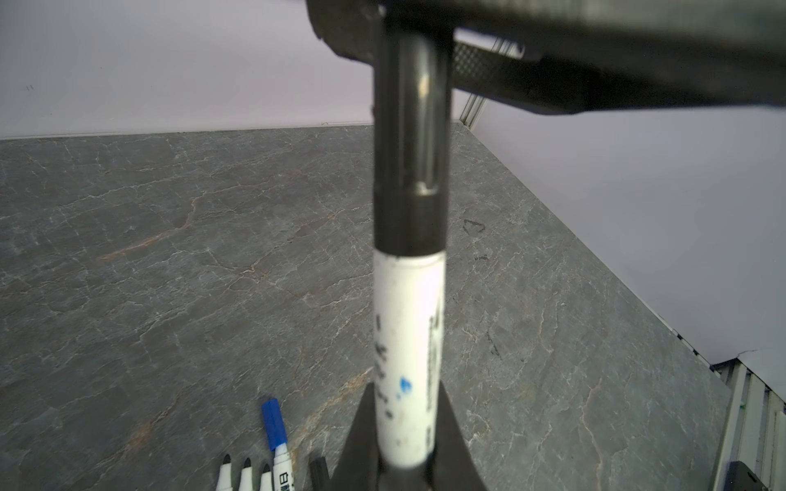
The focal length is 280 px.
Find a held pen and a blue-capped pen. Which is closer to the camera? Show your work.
Held pen: pixel (408, 340), depth ≈ 5.1 cm
Blue-capped pen: pixel (274, 424), depth ≈ 22.7 cm
Comparison: 5.1 < 22.7
Closer to the camera: held pen
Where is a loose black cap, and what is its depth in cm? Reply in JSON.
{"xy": [318, 467], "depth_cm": 22.2}
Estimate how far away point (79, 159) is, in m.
0.328
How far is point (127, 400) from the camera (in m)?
0.217
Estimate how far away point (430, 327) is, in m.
0.052
